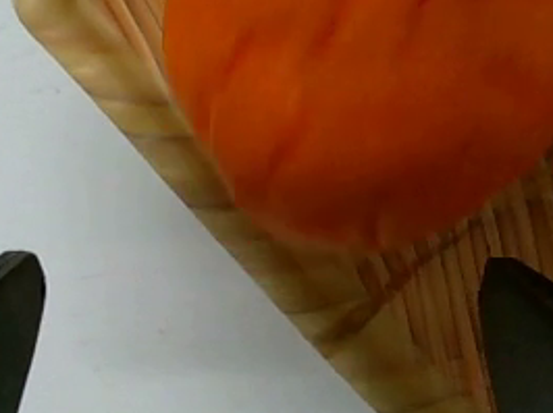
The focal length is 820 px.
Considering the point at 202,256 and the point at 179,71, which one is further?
the point at 202,256

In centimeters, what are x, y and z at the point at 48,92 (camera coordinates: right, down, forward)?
(-5.9, -3.0, 21.3)

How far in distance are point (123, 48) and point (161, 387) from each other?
0.12 meters

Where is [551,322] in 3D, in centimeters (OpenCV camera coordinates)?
(3.6, 1.5, 10.8)

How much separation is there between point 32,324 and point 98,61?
5.2 cm

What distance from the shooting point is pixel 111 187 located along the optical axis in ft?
0.72

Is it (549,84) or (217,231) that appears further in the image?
(217,231)

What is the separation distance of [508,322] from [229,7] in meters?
0.07

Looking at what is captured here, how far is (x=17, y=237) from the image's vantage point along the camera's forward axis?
0.24 m

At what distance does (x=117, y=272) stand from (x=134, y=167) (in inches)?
1.38

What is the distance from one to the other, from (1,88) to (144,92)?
0.236 feet

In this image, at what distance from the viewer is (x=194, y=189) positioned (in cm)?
16.9

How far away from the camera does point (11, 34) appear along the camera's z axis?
8.21 inches

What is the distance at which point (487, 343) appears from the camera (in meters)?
0.14

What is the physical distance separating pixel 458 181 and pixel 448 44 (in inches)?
0.87

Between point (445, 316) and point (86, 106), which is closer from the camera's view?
point (445, 316)

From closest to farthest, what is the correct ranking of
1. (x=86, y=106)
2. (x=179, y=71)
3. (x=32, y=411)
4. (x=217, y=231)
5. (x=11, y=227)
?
(x=179, y=71) → (x=217, y=231) → (x=86, y=106) → (x=11, y=227) → (x=32, y=411)

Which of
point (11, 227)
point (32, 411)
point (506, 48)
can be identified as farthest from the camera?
point (32, 411)

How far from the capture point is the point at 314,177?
0.12 metres

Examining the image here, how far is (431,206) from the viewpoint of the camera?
0.13 metres

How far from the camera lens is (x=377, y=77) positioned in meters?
0.12

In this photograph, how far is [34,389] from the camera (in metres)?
0.27

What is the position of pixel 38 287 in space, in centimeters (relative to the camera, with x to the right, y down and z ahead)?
(-4.4, 1.5, 15.4)
